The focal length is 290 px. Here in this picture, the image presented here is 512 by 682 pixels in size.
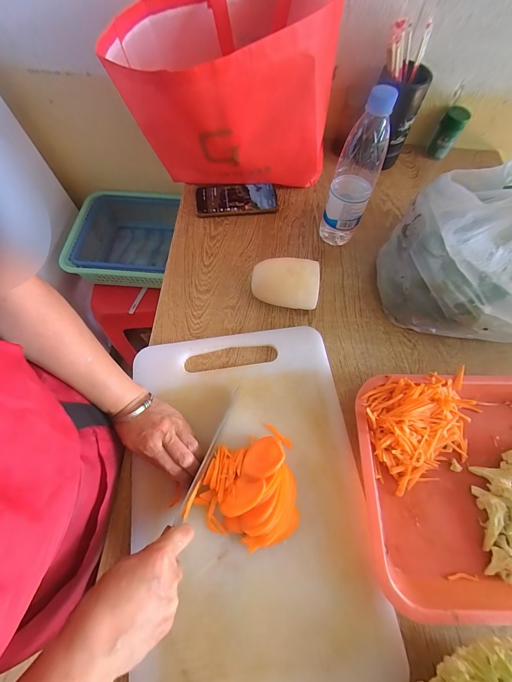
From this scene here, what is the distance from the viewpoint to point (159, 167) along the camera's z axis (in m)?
0.799

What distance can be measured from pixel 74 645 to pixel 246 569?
185mm

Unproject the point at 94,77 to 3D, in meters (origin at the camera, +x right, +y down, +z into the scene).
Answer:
(-0.351, -0.573, 0.622)

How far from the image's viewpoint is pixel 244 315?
0.487m

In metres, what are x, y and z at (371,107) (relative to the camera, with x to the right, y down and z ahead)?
(0.149, -0.300, 0.368)

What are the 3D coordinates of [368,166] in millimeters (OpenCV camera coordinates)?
(178, -276, 451)

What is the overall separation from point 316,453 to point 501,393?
0.949ft

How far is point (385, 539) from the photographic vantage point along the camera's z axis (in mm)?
362

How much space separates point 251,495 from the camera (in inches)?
13.39

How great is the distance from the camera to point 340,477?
37.8cm

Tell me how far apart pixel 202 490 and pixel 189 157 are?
574mm

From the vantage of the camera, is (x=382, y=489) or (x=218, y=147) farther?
(x=218, y=147)

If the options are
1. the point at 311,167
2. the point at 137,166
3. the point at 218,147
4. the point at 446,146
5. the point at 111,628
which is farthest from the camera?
the point at 137,166

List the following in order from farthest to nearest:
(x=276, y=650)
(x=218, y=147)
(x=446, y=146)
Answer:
1. (x=446, y=146)
2. (x=218, y=147)
3. (x=276, y=650)

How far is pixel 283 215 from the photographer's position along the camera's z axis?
1.912 feet

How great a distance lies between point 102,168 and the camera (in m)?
0.824

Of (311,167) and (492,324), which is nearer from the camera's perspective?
(492,324)

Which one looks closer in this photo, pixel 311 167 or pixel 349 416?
pixel 349 416

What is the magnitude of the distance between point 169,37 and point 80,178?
0.491 metres

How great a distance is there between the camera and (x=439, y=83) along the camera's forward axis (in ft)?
1.862

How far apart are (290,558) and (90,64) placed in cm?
96.9

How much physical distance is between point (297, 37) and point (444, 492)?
0.670 meters

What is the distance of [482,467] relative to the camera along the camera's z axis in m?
0.385
